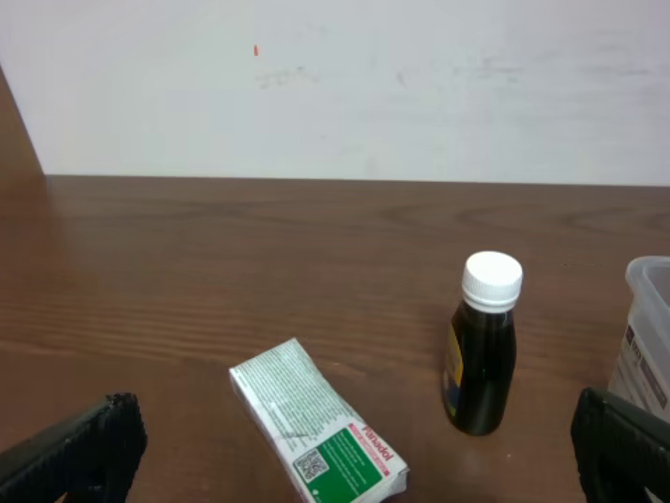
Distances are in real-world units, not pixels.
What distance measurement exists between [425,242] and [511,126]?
7.85 inches

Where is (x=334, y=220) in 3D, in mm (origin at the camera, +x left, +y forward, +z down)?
(0, 518, -36)

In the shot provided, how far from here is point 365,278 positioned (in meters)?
0.42

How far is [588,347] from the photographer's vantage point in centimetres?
33.1

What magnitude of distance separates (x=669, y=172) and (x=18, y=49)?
83.6 cm

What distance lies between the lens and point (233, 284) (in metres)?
0.42

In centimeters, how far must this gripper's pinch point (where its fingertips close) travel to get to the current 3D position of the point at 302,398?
17.6

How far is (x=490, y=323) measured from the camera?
234 millimetres

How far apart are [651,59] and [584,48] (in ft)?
0.24

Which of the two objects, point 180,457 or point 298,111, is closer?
point 180,457

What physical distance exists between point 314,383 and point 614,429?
0.692 ft

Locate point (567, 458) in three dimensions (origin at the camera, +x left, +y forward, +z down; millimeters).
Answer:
(-135, 256, 120)

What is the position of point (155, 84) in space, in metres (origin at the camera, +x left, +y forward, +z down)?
(0.229, 0.584, -0.213)

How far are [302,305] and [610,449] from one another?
32.5 cm

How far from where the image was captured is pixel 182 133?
2.021 feet

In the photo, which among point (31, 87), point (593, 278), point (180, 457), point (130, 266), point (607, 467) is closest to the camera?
point (607, 467)

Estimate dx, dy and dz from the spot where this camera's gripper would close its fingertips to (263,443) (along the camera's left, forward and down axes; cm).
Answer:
(4.5, 18.2, 8.3)

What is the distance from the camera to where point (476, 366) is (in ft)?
0.80

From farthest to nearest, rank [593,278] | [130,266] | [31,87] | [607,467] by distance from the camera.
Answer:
1. [31,87]
2. [130,266]
3. [593,278]
4. [607,467]

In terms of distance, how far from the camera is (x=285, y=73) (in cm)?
55.1

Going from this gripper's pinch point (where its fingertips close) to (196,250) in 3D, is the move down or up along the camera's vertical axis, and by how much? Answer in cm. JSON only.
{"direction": "up", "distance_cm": 3.5}

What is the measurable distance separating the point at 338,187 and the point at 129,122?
0.30 m

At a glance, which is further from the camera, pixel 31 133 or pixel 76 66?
pixel 31 133

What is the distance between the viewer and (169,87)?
58.3 cm

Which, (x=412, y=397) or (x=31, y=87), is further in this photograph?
(x=31, y=87)

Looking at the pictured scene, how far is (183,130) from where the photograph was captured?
0.61 m

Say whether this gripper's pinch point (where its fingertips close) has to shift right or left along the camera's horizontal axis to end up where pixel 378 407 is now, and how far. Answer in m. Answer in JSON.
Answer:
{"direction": "right", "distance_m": 0.027}
